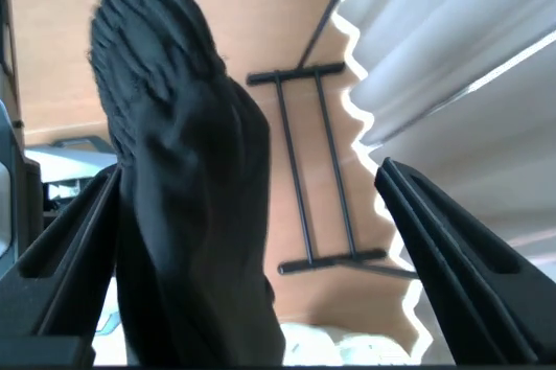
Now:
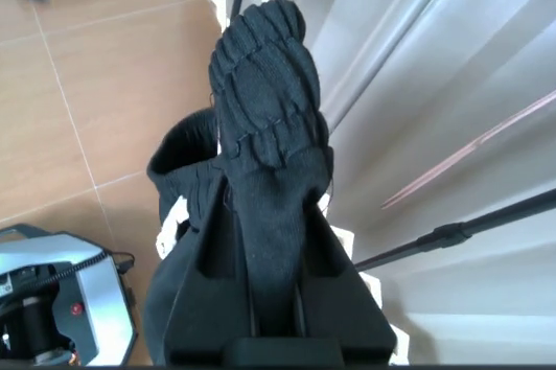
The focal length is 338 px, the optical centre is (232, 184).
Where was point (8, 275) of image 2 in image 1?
[78, 181]
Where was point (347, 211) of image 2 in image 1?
hidden
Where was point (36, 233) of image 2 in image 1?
[104, 148]
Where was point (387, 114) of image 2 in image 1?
[495, 121]
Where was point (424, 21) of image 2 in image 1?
out of view
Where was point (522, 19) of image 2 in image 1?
out of view
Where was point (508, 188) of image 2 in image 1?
out of view
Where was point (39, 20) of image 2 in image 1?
out of view
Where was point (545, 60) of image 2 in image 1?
out of view
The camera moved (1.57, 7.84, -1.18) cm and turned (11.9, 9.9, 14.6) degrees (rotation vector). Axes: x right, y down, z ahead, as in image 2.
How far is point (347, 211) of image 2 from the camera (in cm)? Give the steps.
Same point in image 1: hidden, so can't triangulate
Depth by eye: about 122.6 cm
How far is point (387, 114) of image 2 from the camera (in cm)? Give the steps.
Same point in image 1: (495, 121)
Lens distortion: small
Corrected for the turn = (495, 121) rotated by (-11.9, -9.9, -14.6) degrees = (394, 145)
Parallax in y = 145 - 114 = 31 px
Pixels from centre = 145 - 184 = -39 px
Depth = (focal length * move down - pixels from centre * move ahead) / parallax = (338 * 7.84 - (-39) * (-1.18)) / 31 = (2649.92 - 46.02) / 31 = 2603.9 / 31 = 84.0 cm
